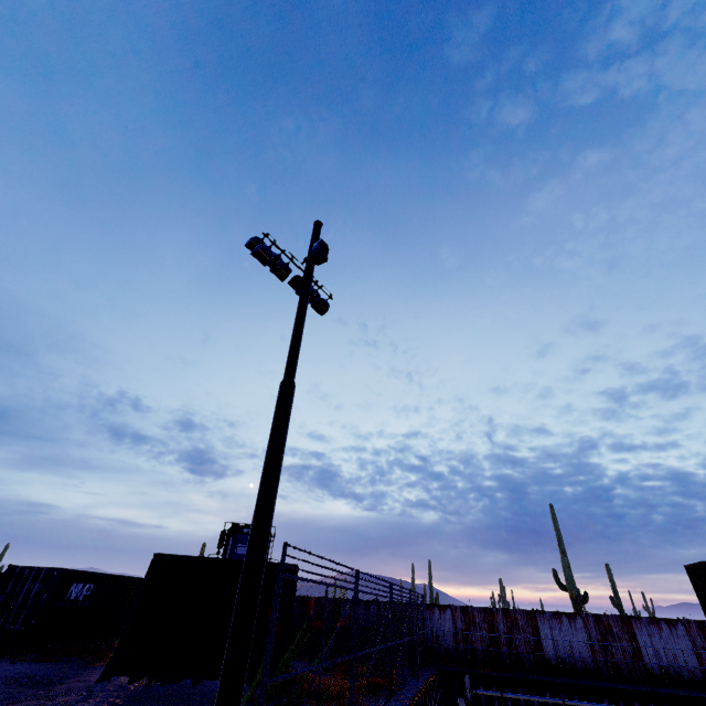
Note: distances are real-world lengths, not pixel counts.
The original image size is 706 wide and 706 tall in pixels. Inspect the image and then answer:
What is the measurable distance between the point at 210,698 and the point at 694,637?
20036mm

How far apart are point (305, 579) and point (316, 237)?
8.43 m

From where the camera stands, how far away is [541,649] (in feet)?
54.2

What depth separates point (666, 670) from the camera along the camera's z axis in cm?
1508

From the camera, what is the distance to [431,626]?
1809cm

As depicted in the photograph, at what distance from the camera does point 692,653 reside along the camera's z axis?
15.1m

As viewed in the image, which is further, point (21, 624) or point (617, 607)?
point (617, 607)

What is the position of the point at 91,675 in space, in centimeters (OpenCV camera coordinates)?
(-739, 910, 995)

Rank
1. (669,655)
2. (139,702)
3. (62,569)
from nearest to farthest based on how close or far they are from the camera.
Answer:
(139,702)
(62,569)
(669,655)

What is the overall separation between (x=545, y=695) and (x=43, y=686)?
17.1 m

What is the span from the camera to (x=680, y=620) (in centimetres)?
1581

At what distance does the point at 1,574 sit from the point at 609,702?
82.4ft

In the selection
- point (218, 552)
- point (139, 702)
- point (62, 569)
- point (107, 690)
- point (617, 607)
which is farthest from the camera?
point (617, 607)

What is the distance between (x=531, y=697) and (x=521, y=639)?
57.5ft

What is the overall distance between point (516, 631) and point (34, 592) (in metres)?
20.8

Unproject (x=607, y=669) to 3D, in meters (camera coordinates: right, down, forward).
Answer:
(11.22, 13.95, 15.58)

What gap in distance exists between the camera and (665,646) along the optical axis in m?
15.5

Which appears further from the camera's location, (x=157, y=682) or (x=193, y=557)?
(x=157, y=682)

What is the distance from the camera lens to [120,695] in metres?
8.09

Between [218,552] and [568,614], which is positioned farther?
[568,614]

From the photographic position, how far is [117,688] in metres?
8.55

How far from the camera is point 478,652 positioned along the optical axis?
55.9ft

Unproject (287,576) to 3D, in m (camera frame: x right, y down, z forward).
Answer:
(-0.94, 3.21, 5.08)
